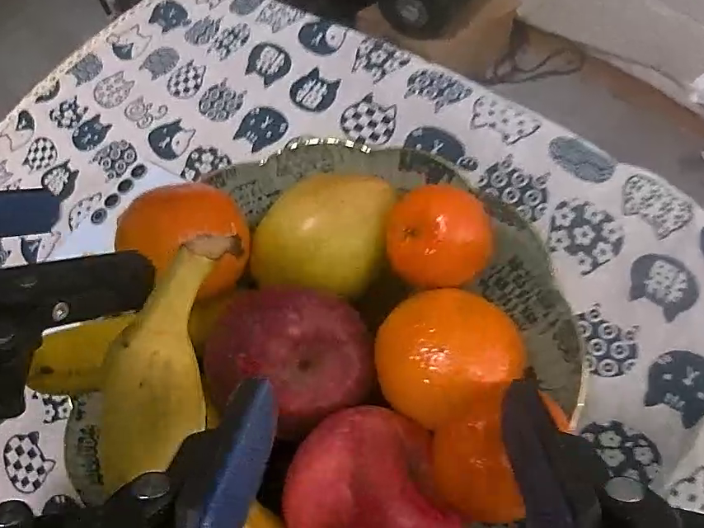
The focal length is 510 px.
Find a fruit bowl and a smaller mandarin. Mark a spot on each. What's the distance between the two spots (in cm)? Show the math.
Fruit bowl: pixel (519, 282), depth ≈ 22.2 cm
Smaller mandarin: pixel (437, 233), depth ≈ 21.5 cm
Gap across the image ≈ 4.3 cm
Depth gap = 22.2 - 21.5 = 0.7 cm
Distance = √(gap across the image² + depth gap²) = √(4.3² + 0.7²) = 4.4 cm
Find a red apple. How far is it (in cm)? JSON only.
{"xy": [363, 516], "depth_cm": 15.7}
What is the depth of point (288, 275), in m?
0.237
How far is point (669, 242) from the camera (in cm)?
24.6
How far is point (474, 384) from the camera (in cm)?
19.0
